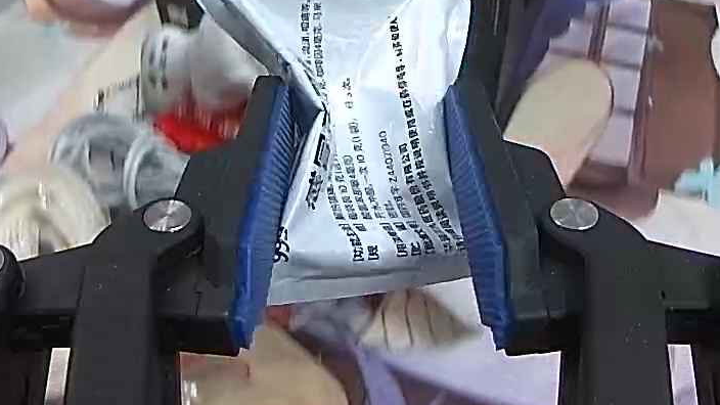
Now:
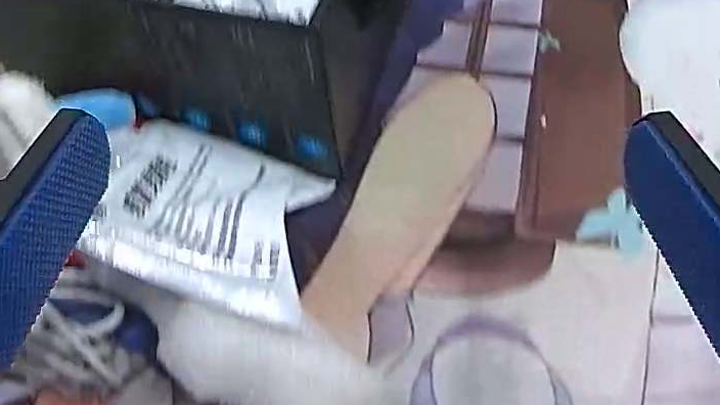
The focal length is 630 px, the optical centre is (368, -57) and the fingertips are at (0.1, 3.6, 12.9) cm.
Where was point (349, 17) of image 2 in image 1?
out of view
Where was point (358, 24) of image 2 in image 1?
out of view
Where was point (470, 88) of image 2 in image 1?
[592, 71]
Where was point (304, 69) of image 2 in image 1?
[490, 19]
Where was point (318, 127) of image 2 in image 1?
[488, 74]
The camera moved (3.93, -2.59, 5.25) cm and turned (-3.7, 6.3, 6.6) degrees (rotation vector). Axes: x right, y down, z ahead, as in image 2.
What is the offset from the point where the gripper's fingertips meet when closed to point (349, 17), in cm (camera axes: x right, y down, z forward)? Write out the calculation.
Match in image 1: out of view, so can't triangulate
Depth by eye ≈ 18.9 cm
Right of the camera = (x - centre x) * depth / focal length = (349 - 368) * 18.9 / 630 = -0.6 cm
Down from the camera = (y - centre y) * depth / focal length = (17 - (-57)) * 18.9 / 630 = 2.2 cm
From the fingertips = (right, down, depth) - fingertips = (-0.6, 2.2, 18.9) - (0.1, 3.6, 12.9) = (-0.7, -1.4, 6.0) cm
Between the fingers? no
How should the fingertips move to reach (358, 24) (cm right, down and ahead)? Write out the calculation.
Match in image 1: out of view, so can't triangulate
Depth by eye ≈ 20.1 cm
Right of the camera = (x - centre x) * depth / focal length = (358 - 368) * 20.1 / 630 = -0.3 cm
Down from the camera = (y - centre y) * depth / focal length = (24 - (-57)) * 20.1 / 630 = 2.6 cm
From the fingertips = (right, down, depth) - fingertips = (-0.3, 2.6, 20.1) - (0.1, 3.6, 12.9) = (-0.4, -1.0, 7.2) cm
Between the fingers? no
